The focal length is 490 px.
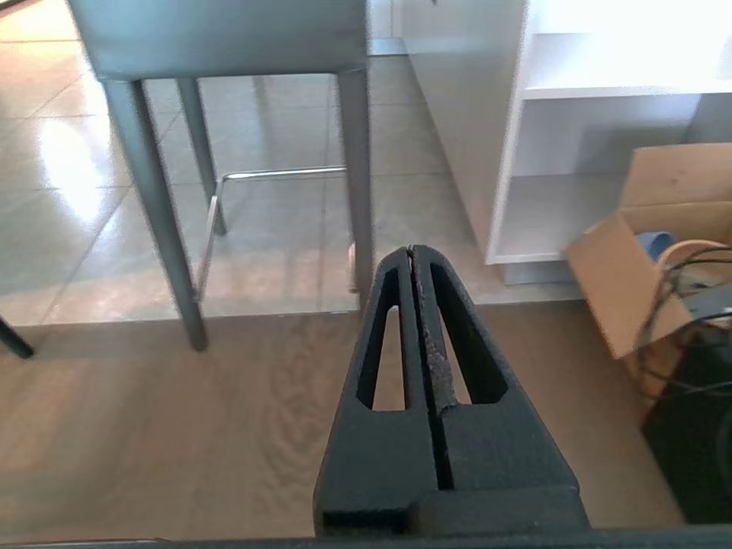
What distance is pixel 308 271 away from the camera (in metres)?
1.179

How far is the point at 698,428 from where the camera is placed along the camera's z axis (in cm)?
67.0

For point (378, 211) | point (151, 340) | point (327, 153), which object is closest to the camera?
point (151, 340)

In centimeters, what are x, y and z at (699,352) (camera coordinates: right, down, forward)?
(46.3, 10.8, 66.6)

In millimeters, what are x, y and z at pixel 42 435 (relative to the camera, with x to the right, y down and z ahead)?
(-563, 281, 854)

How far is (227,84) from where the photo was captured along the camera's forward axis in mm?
2213

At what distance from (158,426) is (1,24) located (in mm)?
3518

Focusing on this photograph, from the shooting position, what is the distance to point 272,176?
5.046ft

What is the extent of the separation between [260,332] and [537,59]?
0.758m

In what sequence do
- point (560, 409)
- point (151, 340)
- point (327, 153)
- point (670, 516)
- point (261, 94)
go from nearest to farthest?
1. point (670, 516)
2. point (560, 409)
3. point (151, 340)
4. point (327, 153)
5. point (261, 94)

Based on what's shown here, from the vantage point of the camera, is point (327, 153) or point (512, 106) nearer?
point (512, 106)

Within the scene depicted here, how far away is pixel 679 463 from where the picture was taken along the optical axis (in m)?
0.718

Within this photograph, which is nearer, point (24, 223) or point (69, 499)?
point (69, 499)

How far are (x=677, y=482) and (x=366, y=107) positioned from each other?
0.729 metres

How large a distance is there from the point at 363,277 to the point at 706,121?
2.987 feet

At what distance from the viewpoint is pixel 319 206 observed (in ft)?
4.612

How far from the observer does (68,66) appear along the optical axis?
2.476 m

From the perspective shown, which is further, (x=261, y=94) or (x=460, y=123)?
(x=261, y=94)

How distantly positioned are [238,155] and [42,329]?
846 millimetres

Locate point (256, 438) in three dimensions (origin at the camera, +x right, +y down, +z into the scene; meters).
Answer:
(-0.186, 0.281, 0.839)

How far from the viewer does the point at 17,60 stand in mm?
2565

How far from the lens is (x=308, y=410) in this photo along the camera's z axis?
0.878 m

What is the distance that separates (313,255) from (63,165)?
1.022m
